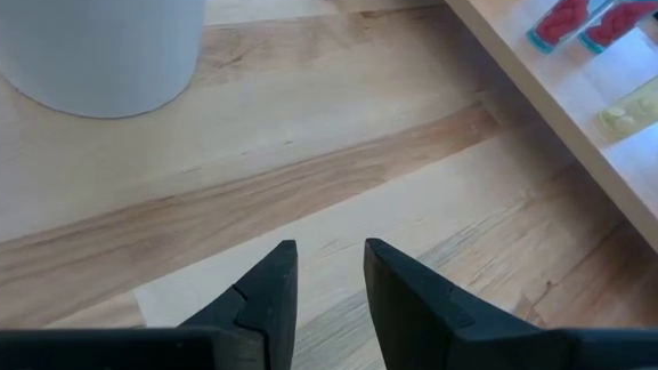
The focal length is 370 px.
Query: How do I get my jaws over to the plant pot @ (99, 40)? Need all three directions. Answer in cm.
Result: Left 7.9 cm, up 6.1 cm, forward 4.2 cm.
